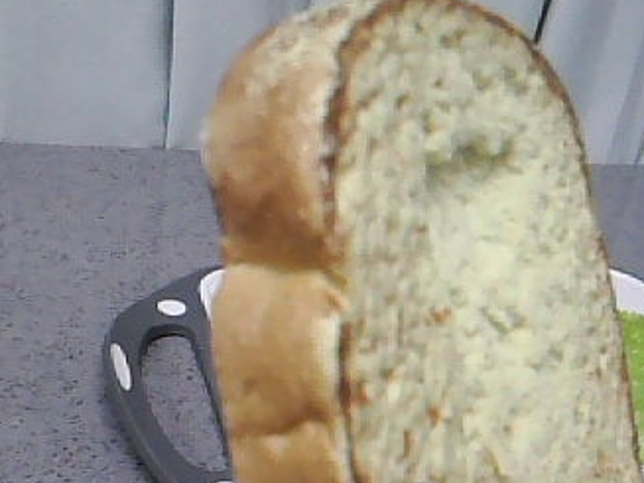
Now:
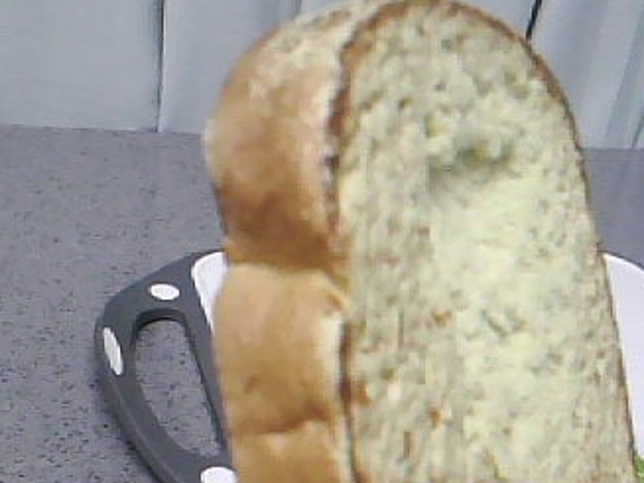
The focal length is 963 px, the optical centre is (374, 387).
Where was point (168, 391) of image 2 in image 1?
[175, 406]
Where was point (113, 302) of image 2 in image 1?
[121, 318]
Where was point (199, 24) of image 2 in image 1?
[207, 43]
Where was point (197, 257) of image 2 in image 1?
[205, 273]
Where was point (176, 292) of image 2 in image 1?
[183, 308]
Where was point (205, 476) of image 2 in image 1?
out of view
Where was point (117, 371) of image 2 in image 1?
[125, 386]
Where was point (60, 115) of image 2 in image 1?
[68, 133]
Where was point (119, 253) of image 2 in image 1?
[127, 269]
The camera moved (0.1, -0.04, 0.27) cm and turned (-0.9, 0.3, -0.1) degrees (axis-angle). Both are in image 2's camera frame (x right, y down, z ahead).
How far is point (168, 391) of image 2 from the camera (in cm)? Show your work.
In image 1: (175, 406)
Lens distortion: small
With the camera's turn undone = (175, 406) rotated by (0.9, -0.3, 0.1) degrees = (170, 391)
Parallax in x = 170 - 168 = 2 px, too small to triangulate
Depth by eye ~ 45.8 cm
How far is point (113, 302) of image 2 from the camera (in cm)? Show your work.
In image 1: (121, 318)
Lens distortion: small
With the camera's turn undone = (121, 318) rotated by (0.9, -0.3, 0.1) degrees = (115, 302)
Parallax in x = 115 - 113 = 2 px, too small to triangulate
Depth by eye ~ 48.3 cm
